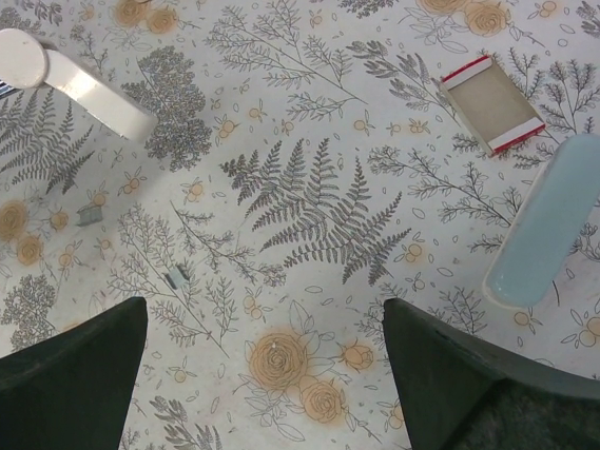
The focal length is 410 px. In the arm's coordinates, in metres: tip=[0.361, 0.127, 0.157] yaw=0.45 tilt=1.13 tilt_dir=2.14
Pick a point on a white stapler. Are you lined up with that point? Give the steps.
White stapler: pixel (11, 62)
Going straight down, the gripper lands at: (321, 333)
Gap right in the picture ≈ -0.118 m
Gap up in the picture ≈ 0.117 m
Picture right, in the arm's axes = (cos(yaw), sin(yaw)) = (cos(0.45), sin(0.45)) = (0.900, 0.435)
Picture up, in the arm's axes = (-sin(yaw), cos(yaw)) = (-0.435, 0.900)
Move = gap right * picture right + gap up * picture up = -0.118 * (0.900, 0.435) + 0.117 * (-0.435, 0.900) = (-0.157, 0.054) m
New position = tip + move = (0.361, 0.127) + (-0.157, 0.054) = (0.204, 0.181) m
Distance to move = sqrt((-0.157)^2 + 0.054^2) = 0.166 m
Lined up (within 0.02 m)? 0.166 >= 0.02, so no
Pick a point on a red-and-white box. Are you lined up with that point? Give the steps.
Red-and-white box: pixel (486, 99)
Going straight down, the gripper lands at: (321, 333)
Gap right in the picture ≈ 0.125 m
Gap up in the picture ≈ 0.163 m
Picture right, in the arm's axes = (cos(yaw), sin(yaw)) = (cos(0.45), sin(0.45)) = (0.900, 0.435)
Picture up, in the arm's axes = (-sin(yaw), cos(yaw)) = (-0.435, 0.900)
Move = gap right * picture right + gap up * picture up = 0.125 * (0.900, 0.435) + 0.163 * (-0.435, 0.900) = (0.042, 0.201) m
New position = tip + move = (0.361, 0.127) + (0.042, 0.201) = (0.403, 0.328) m
Distance to move = sqrt(0.042^2 + 0.201^2) = 0.205 m
Lined up (within 0.02 m)? 0.205 >= 0.02, so no
